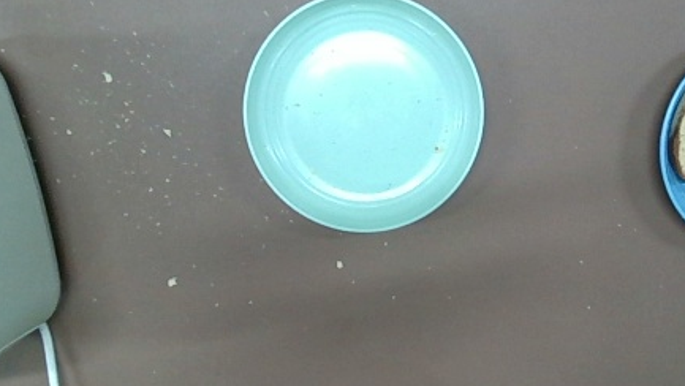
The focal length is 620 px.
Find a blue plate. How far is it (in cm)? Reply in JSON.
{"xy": [363, 108], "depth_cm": 52.3}
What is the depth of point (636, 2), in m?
0.524
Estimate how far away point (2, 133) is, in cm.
47.1
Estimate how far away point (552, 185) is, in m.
0.551
